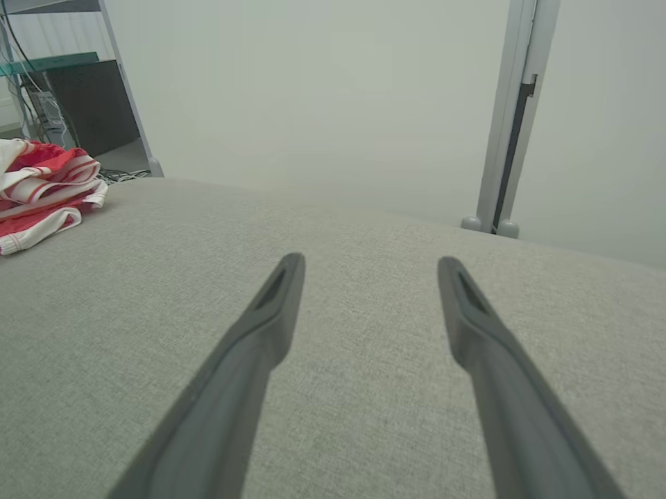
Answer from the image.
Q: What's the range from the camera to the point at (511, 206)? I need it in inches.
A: 24.4
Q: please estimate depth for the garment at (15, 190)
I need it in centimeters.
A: 40.1
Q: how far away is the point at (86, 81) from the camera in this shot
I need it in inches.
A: 75.9
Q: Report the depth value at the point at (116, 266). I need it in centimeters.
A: 35.6
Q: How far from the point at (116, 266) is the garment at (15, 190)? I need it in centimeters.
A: 16.7
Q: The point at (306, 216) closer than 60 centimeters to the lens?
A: Yes.
